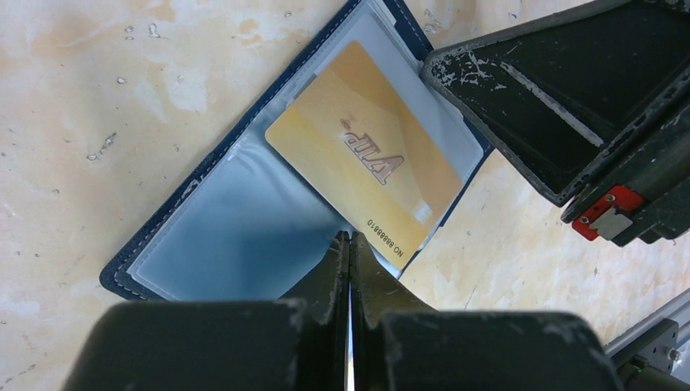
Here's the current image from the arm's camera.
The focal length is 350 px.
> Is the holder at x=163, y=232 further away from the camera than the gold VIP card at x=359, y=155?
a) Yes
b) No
b
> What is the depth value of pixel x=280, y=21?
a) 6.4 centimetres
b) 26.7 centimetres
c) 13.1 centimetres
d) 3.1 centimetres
c
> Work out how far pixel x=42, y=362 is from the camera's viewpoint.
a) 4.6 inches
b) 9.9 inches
a
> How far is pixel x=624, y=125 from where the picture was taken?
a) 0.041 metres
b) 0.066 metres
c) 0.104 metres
c
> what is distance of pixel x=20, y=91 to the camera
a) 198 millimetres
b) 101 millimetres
b
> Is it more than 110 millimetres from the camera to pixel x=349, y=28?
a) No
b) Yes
b
